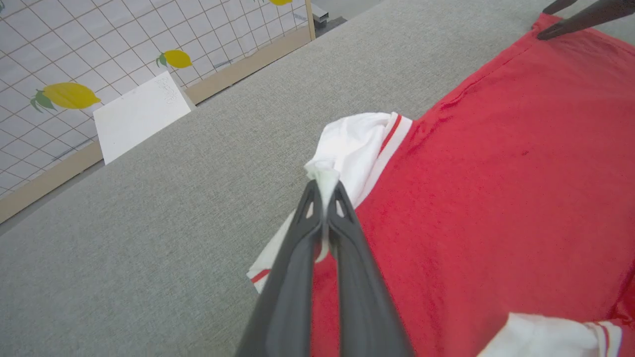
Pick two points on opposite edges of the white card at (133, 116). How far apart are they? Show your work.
True span ≈ 22.3 cm
Edge pixels: (98, 139), (179, 88)
Apparent span = sqrt((179 - 98)^2 + (139 - 88)^2) = 96 px
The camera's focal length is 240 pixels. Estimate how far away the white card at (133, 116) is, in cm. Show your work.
Depth = focal length * true span / apparent span = 240 * 22.3 / 96 = 55.8 cm
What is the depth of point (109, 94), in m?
0.603
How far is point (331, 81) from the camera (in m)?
0.250
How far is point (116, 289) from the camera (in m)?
0.173
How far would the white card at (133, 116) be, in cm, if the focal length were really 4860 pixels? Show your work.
Depth = focal length * true span / apparent span = 4860 * 22.3 / 96 = 1128.9 cm
